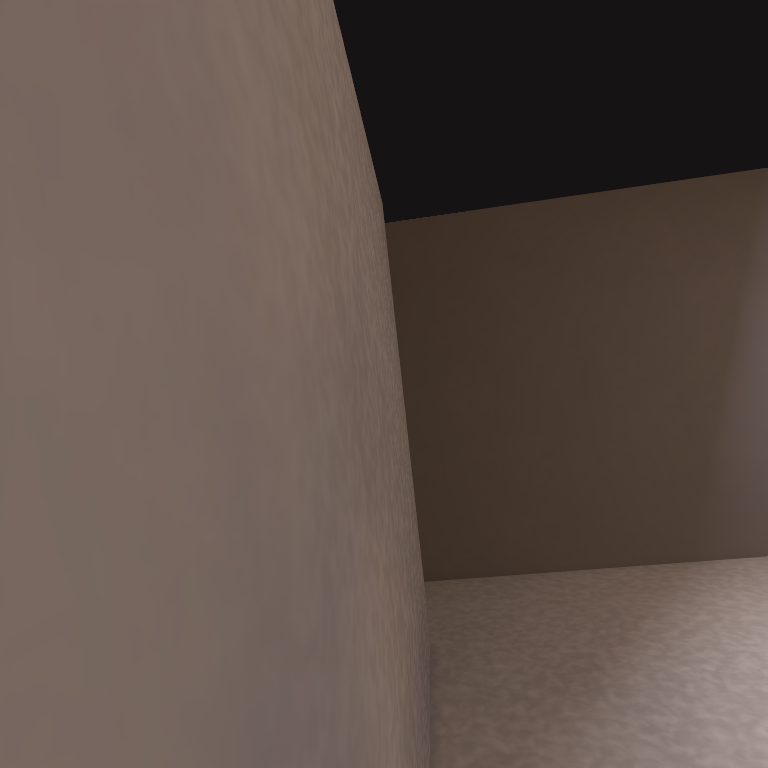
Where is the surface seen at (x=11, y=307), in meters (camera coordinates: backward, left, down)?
(-0.147, 0.113, -0.023)

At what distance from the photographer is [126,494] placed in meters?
0.19

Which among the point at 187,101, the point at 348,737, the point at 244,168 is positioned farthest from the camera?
the point at 348,737

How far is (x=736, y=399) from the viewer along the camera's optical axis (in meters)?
2.76

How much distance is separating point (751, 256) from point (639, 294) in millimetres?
656

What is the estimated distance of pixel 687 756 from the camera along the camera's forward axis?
1327 millimetres

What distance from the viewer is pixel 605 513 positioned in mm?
2802

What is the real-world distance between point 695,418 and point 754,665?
141.8 centimetres

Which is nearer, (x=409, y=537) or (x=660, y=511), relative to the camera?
(x=409, y=537)

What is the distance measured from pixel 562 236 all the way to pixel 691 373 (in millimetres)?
1090

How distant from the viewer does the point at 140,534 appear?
197 millimetres

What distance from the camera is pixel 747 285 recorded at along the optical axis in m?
2.79

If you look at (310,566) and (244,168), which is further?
(310,566)

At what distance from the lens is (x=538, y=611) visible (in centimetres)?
232.2

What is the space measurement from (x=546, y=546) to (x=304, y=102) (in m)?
2.76

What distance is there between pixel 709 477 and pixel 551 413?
94.1cm

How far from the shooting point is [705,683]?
5.369ft

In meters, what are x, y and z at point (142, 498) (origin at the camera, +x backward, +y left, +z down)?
(-0.201, 0.100, 0.047)

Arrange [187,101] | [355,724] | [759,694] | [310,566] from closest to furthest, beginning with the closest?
[187,101] → [310,566] → [355,724] → [759,694]

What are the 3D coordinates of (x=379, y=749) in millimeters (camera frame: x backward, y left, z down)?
(-658, 6, 497)

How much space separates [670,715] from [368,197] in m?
1.86

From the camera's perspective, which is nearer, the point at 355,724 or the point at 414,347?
the point at 355,724

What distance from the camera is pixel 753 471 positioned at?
2734 mm
